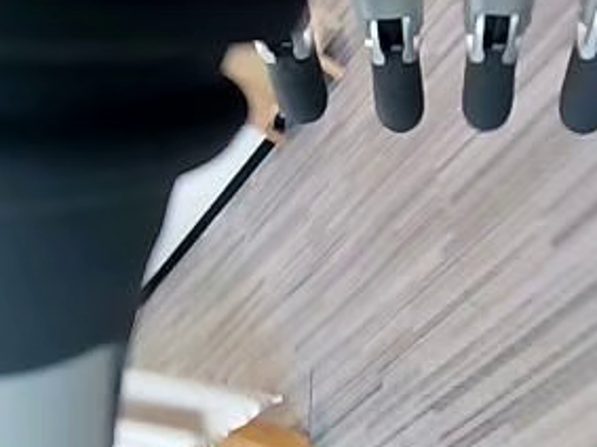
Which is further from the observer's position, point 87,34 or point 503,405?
point 503,405

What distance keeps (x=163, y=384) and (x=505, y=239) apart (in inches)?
21.50

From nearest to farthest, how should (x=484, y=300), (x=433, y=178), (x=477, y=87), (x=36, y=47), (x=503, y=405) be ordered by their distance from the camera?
(x=36, y=47), (x=477, y=87), (x=503, y=405), (x=484, y=300), (x=433, y=178)

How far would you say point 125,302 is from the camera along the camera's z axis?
7.5 centimetres

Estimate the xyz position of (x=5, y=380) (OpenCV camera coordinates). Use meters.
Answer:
(-0.028, 0.015, 0.069)

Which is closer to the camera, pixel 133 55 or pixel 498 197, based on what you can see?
pixel 133 55

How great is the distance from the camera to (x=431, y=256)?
104.9 centimetres

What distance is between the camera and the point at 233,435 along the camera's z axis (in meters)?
1.057

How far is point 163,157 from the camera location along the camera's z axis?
0.066 metres

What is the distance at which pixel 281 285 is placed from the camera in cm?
146.3

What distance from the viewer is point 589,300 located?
0.744m

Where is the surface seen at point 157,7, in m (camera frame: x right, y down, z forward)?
(-0.012, -0.019, 0.060)

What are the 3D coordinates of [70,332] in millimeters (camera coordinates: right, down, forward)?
(-22, 11, 70)

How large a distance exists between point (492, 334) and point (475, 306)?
5.8 cm

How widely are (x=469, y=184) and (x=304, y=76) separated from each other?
2.993 ft

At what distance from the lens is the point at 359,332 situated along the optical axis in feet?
3.718

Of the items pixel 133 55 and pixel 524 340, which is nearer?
pixel 133 55

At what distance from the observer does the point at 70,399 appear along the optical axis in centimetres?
7.3

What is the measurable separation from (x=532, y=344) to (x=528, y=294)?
71 mm

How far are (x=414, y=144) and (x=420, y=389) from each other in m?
0.494

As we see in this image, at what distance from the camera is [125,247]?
0.070 m

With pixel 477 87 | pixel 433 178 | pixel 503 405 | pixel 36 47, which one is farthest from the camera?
pixel 433 178

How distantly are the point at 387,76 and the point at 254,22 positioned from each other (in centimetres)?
10.7
